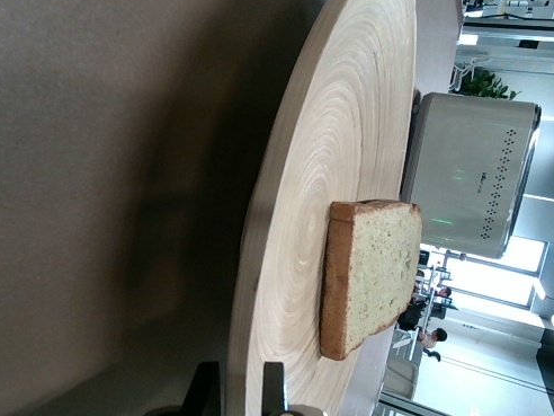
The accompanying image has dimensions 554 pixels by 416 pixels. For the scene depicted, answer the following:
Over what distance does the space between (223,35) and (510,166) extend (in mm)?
610

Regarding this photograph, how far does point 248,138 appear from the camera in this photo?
0.616 ft

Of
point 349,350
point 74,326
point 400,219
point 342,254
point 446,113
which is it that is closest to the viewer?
point 74,326

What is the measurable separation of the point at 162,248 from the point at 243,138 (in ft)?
0.202

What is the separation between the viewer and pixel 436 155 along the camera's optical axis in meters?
0.690

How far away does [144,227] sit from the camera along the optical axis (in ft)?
0.449

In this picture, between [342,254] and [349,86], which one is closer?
[349,86]

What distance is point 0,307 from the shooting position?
3.81 inches

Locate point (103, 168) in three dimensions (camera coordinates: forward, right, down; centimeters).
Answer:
(11.8, -4.7, -1.1)

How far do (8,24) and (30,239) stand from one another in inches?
1.83

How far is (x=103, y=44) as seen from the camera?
0.362 ft

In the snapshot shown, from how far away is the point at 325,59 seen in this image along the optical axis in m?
0.200

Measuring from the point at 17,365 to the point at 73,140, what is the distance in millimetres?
57

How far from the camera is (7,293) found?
98 millimetres

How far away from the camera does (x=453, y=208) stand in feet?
2.270

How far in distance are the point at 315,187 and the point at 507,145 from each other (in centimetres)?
52.1

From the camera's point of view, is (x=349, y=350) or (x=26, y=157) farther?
(x=349, y=350)

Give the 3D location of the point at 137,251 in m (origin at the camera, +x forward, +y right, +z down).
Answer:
(0.136, -0.044, 0.014)

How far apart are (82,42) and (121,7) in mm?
16

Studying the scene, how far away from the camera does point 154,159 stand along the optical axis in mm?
136

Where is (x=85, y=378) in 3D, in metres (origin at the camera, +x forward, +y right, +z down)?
(0.125, -0.056, 0.050)

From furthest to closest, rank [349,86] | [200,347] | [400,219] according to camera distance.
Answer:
[400,219] → [349,86] → [200,347]

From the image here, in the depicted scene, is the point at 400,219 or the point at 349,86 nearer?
the point at 349,86
